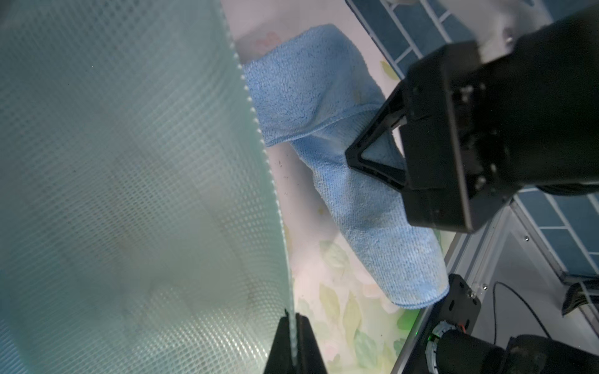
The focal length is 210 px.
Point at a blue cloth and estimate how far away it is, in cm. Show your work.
Position in the image: (324, 97)
Endpoints: (282, 43), (428, 304)
Size in the image = sqrt((428 - 282)^2 + (304 - 43)^2) = 299 px
Real size ≈ 21.0 cm
Distance from the camera = focal length * real size / size in the image = 210 * 21.0 / 299 = 14.7 cm
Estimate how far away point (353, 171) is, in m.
0.172
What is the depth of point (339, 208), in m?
0.180
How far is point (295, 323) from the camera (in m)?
0.081
